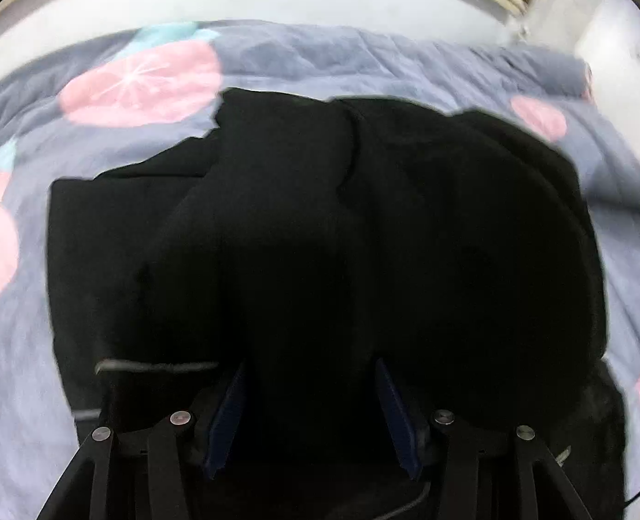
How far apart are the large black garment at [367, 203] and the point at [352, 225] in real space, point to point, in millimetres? ~15 mm
